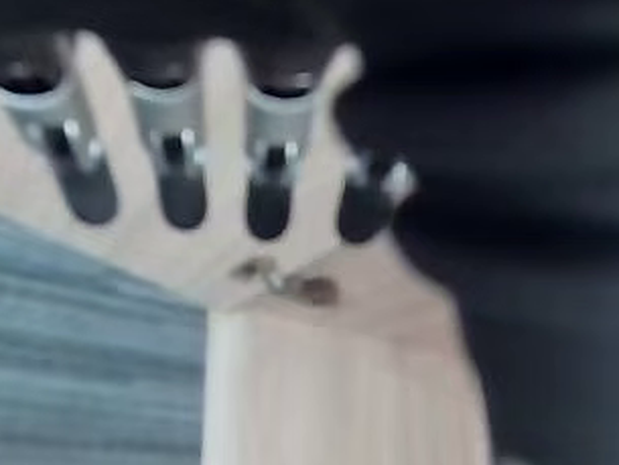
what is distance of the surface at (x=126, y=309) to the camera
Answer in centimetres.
63.0 cm.
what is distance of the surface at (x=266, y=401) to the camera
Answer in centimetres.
60.5 cm.
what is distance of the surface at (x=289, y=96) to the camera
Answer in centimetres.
11.2 cm.
